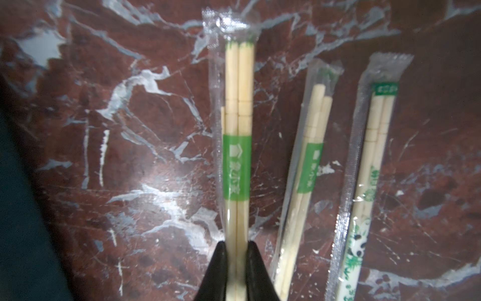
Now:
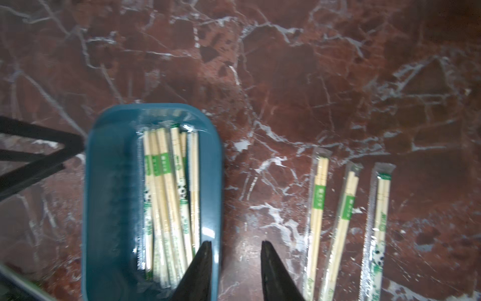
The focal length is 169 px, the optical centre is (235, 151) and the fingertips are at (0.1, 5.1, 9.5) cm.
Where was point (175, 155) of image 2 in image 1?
out of view
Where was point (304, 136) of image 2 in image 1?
[202, 1]
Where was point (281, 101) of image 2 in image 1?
out of view
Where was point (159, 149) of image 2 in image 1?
out of view
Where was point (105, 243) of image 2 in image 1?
out of view
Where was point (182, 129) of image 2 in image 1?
out of view
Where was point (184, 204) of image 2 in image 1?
out of view
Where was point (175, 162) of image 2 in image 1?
out of view
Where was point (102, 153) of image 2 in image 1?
out of view
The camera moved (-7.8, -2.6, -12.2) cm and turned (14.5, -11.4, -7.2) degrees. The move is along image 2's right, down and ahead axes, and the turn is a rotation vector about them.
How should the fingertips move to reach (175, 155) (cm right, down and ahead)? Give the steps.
In image 1: out of view, so can't triangulate
Estimated depth: about 23.5 cm
Right of the camera = (x - centre x) * depth / focal length = (175 - 235) * 23.5 / 169 = -8.3 cm
Down from the camera = (y - centre y) * depth / focal length = (155 - 151) * 23.5 / 169 = 0.6 cm
Offset = (right, down, depth) - fingertips = (-8.3, 0.6, 23.5) - (0.1, 5.1, 9.5) = (-8.4, -4.5, 14.0) cm
Would closing now pinch that exact spot? no
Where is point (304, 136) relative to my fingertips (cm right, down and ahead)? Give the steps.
In image 1: (202, 1)
Lens distortion: small
Without the rotation = (202, 1) rotated by (-14.5, 11.4, 7.2) degrees = (252, 65)
Shift in y = 65 - 136 = -71 px
Pixels from centre = 65 - 151 = -86 px
Depth = (focal length * move down - pixels from centre * move ahead) / shift = (169 * (-2.6) - (-86) * (-12.2)) / (-71) = (-439.4 - 1049.2) / (-71) = -1488.6 / (-71) = 21.0 cm
Right of the camera: about 8.5 cm
Down from the camera: about -1.7 cm
Offset = (right, down, depth) - fingertips = (8.5, -1.7, 21.0) - (0.1, 5.1, 9.5) = (8.4, -6.8, 11.5) cm
Would closing now pinch that exact spot? no
